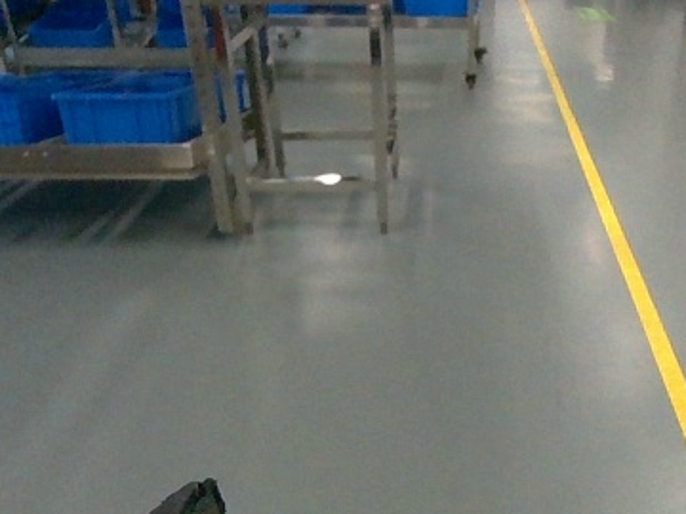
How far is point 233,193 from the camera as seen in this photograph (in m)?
2.741

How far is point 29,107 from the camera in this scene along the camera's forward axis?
2.606 meters

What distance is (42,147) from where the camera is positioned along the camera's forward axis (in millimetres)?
2516

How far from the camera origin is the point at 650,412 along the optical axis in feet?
5.469

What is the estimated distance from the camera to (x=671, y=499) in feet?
4.625

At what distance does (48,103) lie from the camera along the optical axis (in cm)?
270.4

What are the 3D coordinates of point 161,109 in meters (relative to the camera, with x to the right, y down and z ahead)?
(-0.533, -0.435, 2.440)

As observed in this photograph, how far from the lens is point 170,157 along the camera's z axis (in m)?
2.482

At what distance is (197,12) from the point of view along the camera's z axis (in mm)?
2396

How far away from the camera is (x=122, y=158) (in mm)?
2497
